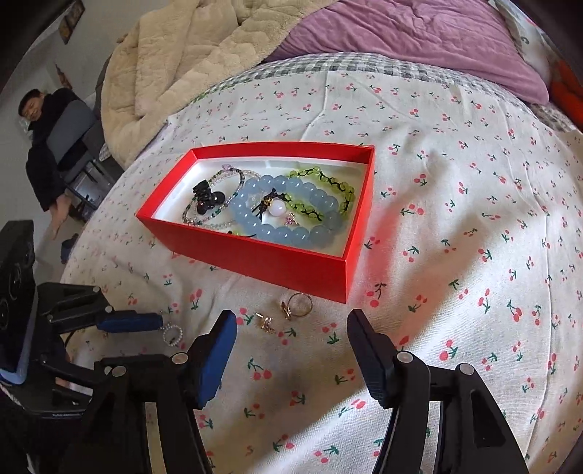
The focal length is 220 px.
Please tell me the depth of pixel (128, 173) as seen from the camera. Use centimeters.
39 cm
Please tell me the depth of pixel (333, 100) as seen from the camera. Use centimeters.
27 cm
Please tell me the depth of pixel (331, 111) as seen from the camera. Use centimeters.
27 cm
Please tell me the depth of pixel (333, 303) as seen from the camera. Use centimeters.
14 cm
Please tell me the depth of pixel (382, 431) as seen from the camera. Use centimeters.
9 cm
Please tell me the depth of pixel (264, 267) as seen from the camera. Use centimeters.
14 cm
